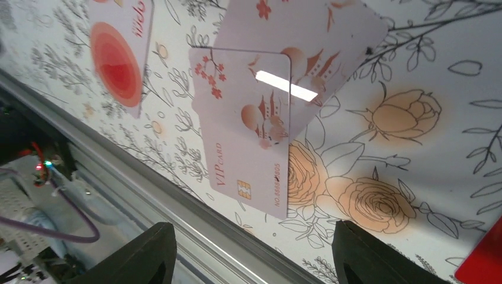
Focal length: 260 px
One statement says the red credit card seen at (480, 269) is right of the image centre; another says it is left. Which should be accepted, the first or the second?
the first
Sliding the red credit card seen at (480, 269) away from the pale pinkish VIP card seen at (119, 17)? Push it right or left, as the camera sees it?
right
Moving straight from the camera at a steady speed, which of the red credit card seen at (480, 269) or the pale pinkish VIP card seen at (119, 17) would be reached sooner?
the red credit card
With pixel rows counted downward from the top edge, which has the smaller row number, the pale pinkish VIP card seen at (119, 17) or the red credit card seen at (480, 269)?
the pale pinkish VIP card
